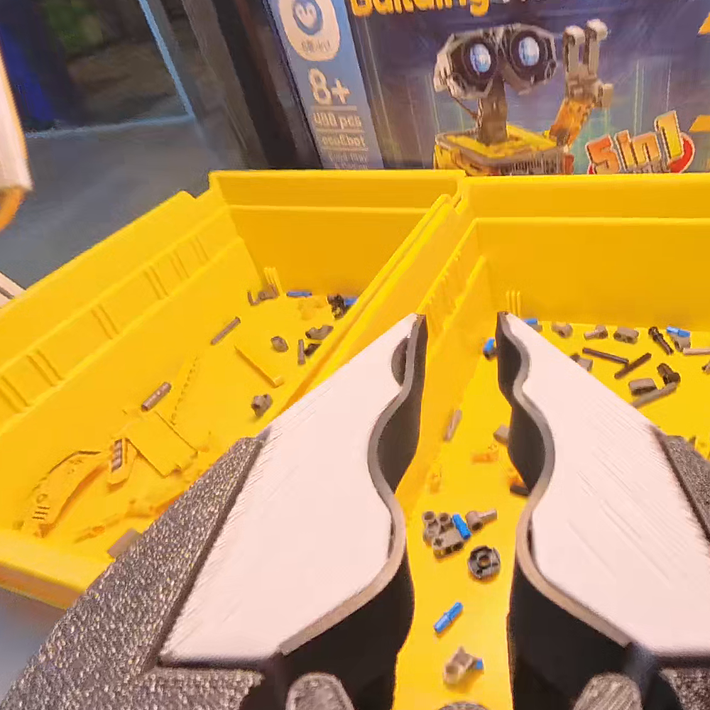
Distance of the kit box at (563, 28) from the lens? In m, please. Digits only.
0.292

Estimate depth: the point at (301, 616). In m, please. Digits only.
0.068

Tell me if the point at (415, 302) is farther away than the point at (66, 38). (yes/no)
No

